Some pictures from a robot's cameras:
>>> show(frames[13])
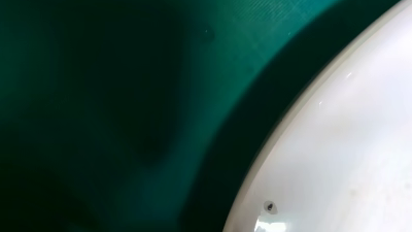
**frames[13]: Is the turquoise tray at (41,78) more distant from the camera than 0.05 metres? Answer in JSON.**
{"result": true}

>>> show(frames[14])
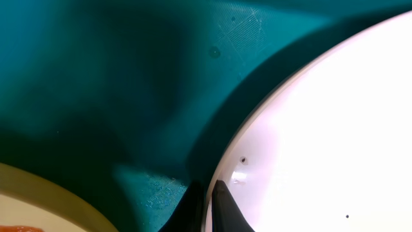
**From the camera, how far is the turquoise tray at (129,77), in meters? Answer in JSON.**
{"result_m": 0.078}

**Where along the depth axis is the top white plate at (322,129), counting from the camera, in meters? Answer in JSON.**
{"result_m": 0.098}

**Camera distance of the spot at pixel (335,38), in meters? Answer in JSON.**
{"result_m": 0.085}

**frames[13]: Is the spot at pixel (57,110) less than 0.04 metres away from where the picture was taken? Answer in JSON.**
{"result": false}

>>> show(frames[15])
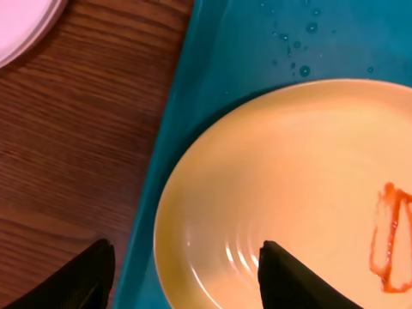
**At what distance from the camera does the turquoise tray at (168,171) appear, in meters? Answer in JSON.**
{"result_m": 0.171}

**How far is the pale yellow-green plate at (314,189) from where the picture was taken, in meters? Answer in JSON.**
{"result_m": 0.161}

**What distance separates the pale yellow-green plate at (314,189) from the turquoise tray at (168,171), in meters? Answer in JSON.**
{"result_m": 0.085}

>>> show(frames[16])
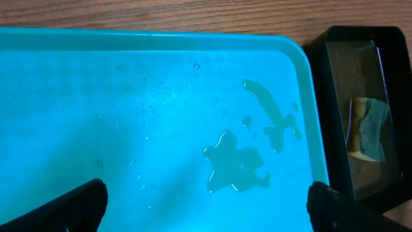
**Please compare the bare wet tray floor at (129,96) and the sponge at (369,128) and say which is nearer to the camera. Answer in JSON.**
{"result": "bare wet tray floor"}

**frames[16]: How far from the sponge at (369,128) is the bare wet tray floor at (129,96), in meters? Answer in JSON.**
{"result_m": 0.355}

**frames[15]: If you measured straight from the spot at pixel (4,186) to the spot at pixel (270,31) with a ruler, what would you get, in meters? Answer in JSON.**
{"result_m": 0.199}

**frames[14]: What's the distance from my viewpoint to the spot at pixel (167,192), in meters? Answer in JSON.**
{"result_m": 0.099}

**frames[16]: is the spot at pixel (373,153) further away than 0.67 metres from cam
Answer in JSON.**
{"result": false}

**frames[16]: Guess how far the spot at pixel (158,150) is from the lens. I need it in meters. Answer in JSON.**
{"result_m": 0.226}

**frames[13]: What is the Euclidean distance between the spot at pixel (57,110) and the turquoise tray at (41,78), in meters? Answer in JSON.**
{"result_m": 0.008}

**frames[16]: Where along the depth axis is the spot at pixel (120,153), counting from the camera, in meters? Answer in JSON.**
{"result_m": 0.212}

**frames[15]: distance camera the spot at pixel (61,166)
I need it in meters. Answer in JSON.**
{"result_m": 0.178}

